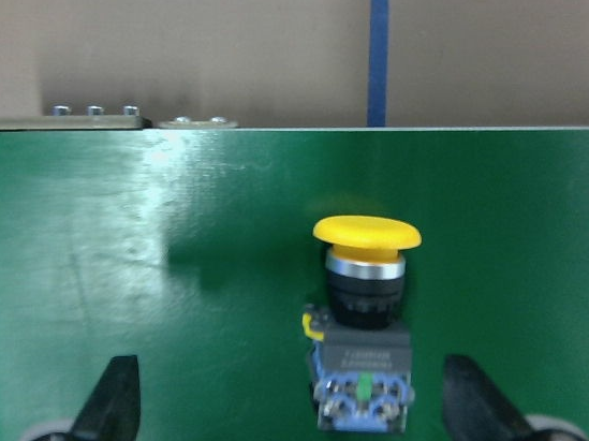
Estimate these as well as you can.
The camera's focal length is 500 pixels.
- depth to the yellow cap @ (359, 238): 20 centimeters
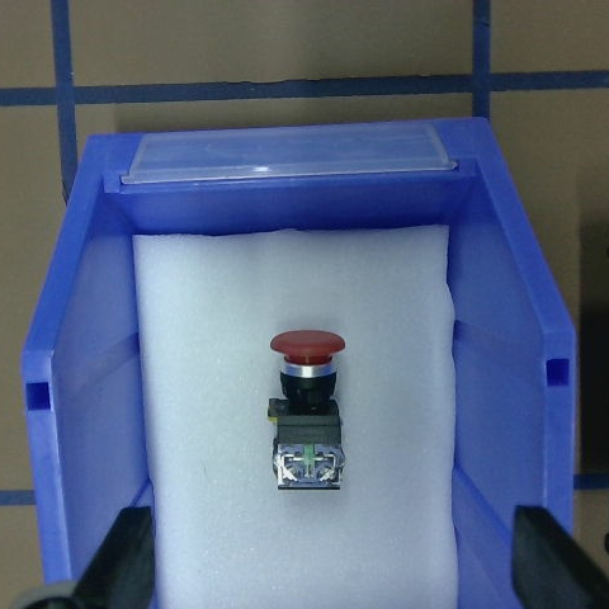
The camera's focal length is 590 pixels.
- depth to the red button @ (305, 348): 29 centimeters
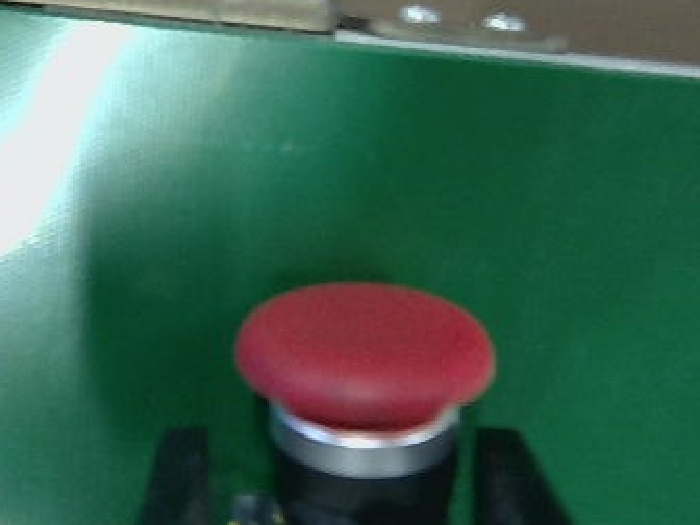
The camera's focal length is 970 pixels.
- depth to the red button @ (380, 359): 14 centimeters
